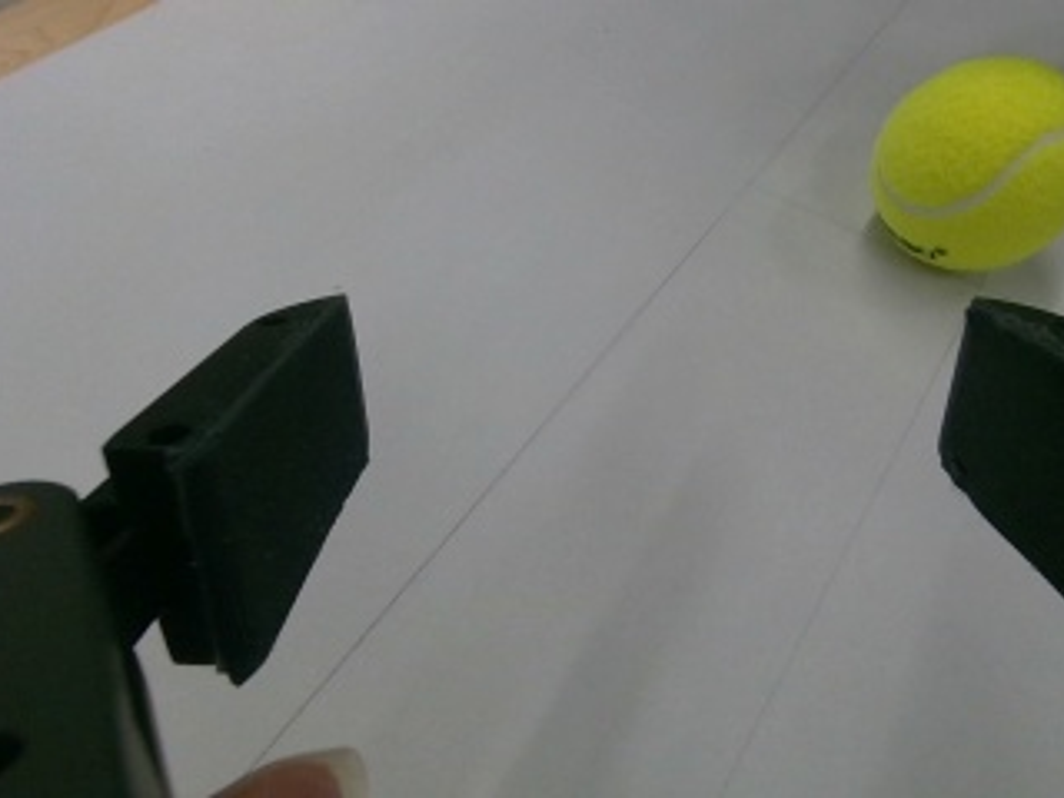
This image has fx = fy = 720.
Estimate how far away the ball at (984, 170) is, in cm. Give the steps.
Physical span ≈ 6.5 cm
Edges: (984, 58), (984, 270)
Span in the image = 270 − 58 = 212 px
Distance from the camera = focal length × physical span / span in the image = 720 × 6.5 / 212 = 22.1 cm
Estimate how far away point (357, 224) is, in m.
0.264
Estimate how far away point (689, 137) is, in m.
0.297
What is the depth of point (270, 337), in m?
0.084
